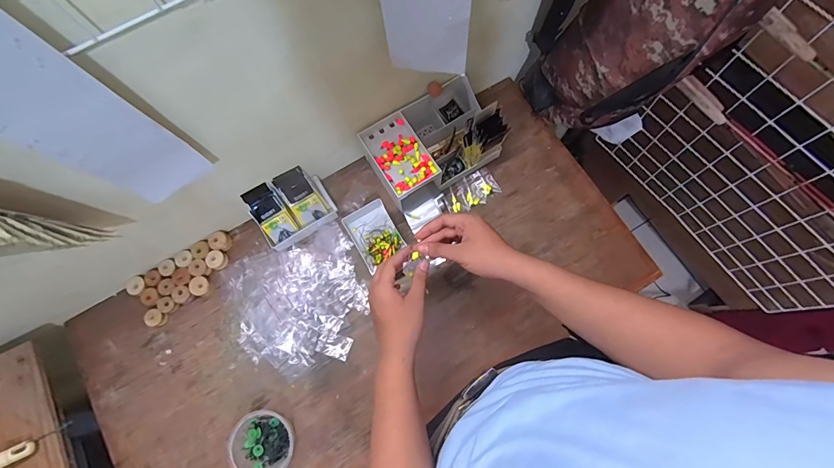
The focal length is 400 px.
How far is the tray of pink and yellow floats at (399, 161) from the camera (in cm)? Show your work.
Endpoints: (375, 123), (419, 186)
True size: about 13.7 cm
Size in pixels = sqrt((419 - 375)^2 + (186 - 123)^2) = 77 px
Distance from the camera = focal length * true size / size in pixels = 400 * 13.7 / 77 = 71.2 cm
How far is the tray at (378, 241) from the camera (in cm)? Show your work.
Endpoints: (358, 208), (387, 259)
True size: about 10.9 cm
Size in pixels = sqrt((387 - 358)^2 + (259 - 208)^2) = 59 px
Distance from the camera = focal length * true size / size in pixels = 400 * 10.9 / 59 = 73.9 cm
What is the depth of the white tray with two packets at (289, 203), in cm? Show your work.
Endpoints: (257, 225), (323, 186)
True size: about 14.2 cm
Size in pixels = sqrt((323 - 257)^2 + (225 - 186)^2) = 77 px
Distance from the camera = focal length * true size / size in pixels = 400 * 14.2 / 77 = 73.8 cm
